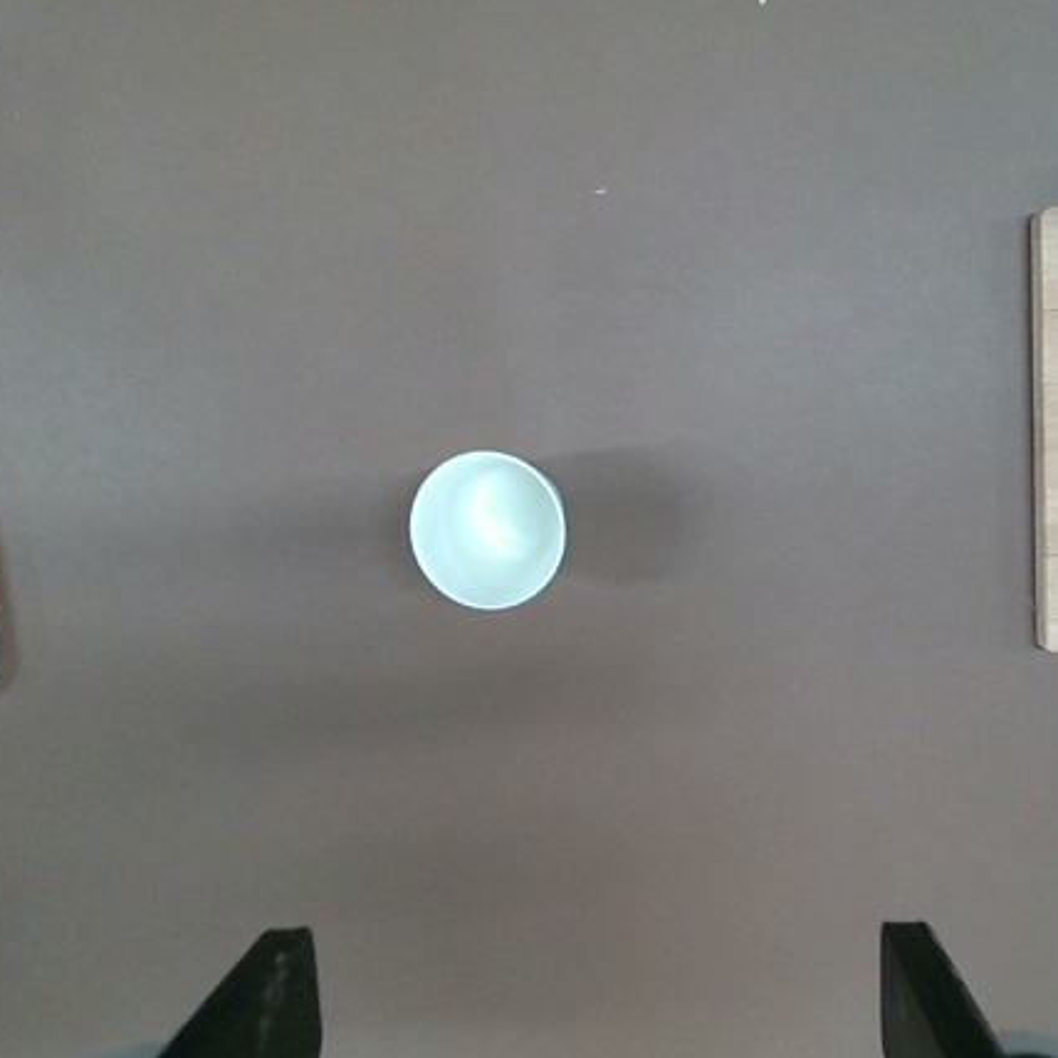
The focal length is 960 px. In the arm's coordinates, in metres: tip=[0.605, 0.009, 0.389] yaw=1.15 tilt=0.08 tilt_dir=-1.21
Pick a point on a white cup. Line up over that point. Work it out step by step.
White cup: pixel (488, 522)
Spot straight below the gripper: (675, 575)
Gap right in the picture ≈ -0.101 m
Gap up in the picture ≈ 0.034 m
Picture right, in the arm's axes = (cos(yaw), sin(yaw)) = (cos(1.15), sin(1.15)) = (0.408, 0.913)
Picture up, in the arm's axes = (-sin(yaw), cos(yaw)) = (-0.913, 0.408)
Move = gap right × picture right + gap up × picture up = -0.101 × (0.408, 0.913) + 0.034 × (-0.913, 0.408) = (-0.072, -0.078) m
Goal = tip + move = (0.605, 0.009) + (-0.072, -0.078) = (0.533, -0.069) m
Distance to move = √((-0.072)² + (-0.078)²) = 0.106 m
Lined up before moving (within 0.02 m)? 0.106 ≥ 0.02, so no
